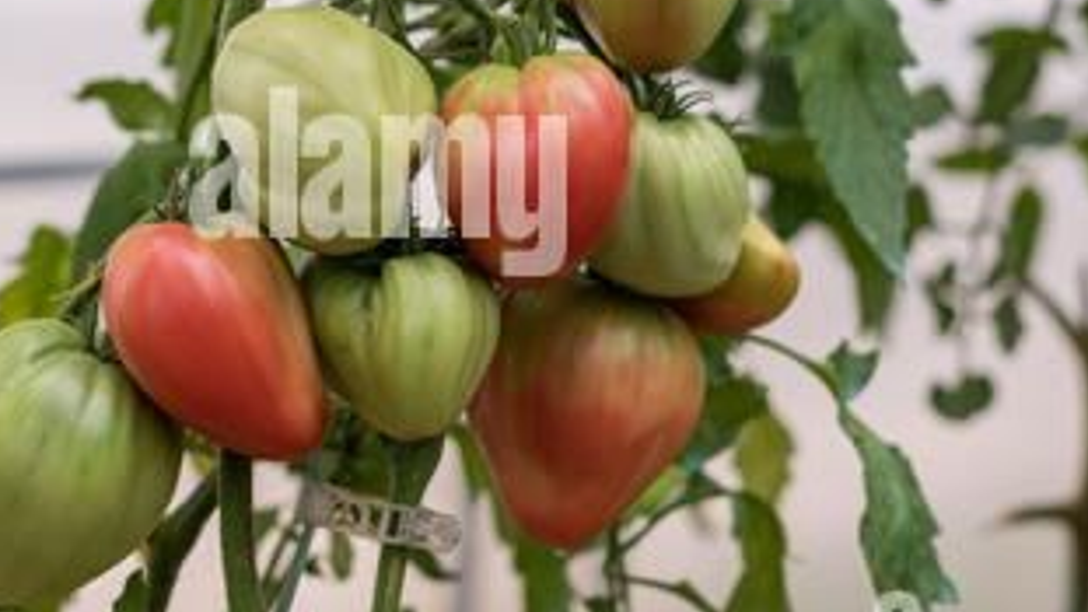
**Question:** Which lies at the greater depth: the green leaf at <897, 526> or the cluster of tomatoes?
**Answer:** the green leaf

**Question:** the camera and the red tomato at <585, 407> less than 200 cm apart? (Y/N)
**Answer:** Y

**Question:** Give me the range from the camera to the unripe tomato at <47, 466>.
**Answer:** about 87.8 cm

**Question:** How far is point <365, 295> from where the picture was taken?
**Answer:** about 89.8 cm

